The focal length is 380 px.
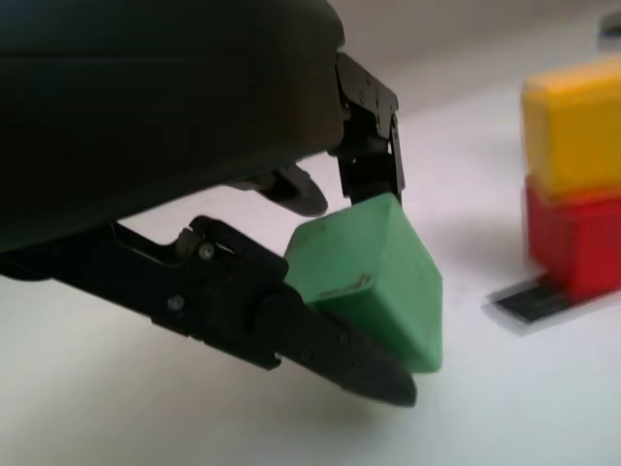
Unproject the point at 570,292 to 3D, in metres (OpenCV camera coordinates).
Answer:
(0.121, 0.029, 0.175)

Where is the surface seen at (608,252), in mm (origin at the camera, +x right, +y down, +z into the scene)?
(130, 10, 163)

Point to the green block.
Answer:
(374, 277)

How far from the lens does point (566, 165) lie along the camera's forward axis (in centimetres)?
15.8

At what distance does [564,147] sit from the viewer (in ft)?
0.508

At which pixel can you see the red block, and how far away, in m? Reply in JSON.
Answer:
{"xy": [579, 240], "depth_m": 0.162}

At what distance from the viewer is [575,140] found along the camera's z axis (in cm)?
15.3

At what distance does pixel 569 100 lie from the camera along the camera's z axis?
148 millimetres

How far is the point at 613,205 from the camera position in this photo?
0.517 feet

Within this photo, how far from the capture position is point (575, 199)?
16.3cm

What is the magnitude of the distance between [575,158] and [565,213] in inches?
0.92

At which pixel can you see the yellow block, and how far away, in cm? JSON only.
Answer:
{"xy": [574, 122], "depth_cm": 15.0}

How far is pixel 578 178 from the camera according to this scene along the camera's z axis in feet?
0.522

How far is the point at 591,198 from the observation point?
0.161 meters
